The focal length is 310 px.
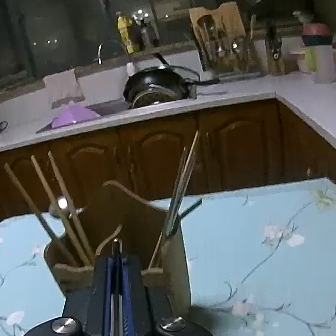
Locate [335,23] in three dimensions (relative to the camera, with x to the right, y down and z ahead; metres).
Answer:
(0.885, -0.722, 1.288)

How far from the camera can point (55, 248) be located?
0.30 m

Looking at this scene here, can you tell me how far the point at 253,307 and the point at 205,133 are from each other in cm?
90.6

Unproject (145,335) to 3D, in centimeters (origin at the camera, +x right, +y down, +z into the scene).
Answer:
(-0.4, 4.3, 7.2)

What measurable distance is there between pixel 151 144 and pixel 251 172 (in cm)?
41.2

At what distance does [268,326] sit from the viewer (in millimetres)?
293

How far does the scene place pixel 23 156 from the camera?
128.8cm

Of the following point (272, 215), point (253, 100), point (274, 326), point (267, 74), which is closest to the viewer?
point (274, 326)

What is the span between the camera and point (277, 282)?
34.9 centimetres

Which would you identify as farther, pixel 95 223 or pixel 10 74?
pixel 10 74

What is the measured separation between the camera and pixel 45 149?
49.70 inches

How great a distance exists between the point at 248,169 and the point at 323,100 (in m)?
0.44

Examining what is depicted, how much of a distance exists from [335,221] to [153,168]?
87.6 centimetres

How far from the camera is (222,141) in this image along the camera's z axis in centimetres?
118.4

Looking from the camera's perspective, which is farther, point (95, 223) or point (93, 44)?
point (93, 44)

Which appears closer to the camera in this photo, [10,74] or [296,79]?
[296,79]

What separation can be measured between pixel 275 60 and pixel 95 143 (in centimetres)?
92.0

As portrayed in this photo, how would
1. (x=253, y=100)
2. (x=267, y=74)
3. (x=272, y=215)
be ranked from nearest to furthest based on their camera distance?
(x=272, y=215) < (x=253, y=100) < (x=267, y=74)

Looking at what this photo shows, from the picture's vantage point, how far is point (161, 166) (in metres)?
1.24

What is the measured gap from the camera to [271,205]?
503mm

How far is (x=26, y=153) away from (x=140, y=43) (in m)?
0.82

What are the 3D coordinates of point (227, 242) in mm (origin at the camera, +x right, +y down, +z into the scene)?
(89, 108, 443)

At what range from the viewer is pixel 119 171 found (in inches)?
49.55
